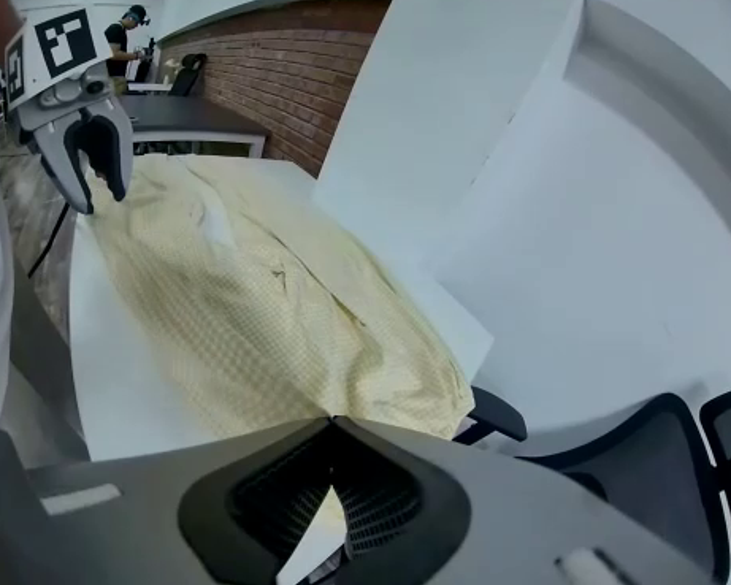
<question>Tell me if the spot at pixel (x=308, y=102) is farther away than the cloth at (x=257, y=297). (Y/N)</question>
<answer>Y</answer>
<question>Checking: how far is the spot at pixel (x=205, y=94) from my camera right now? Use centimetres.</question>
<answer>Estimated at 143.0 centimetres.</answer>
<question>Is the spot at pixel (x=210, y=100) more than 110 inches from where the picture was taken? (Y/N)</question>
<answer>N</answer>
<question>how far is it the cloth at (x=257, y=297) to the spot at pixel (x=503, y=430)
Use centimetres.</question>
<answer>~60.7 centimetres</answer>
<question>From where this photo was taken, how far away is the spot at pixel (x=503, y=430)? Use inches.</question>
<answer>About 19.4 inches.</answer>
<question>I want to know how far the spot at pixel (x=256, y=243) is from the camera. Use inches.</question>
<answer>The spot at pixel (x=256, y=243) sits about 13.6 inches away.</answer>
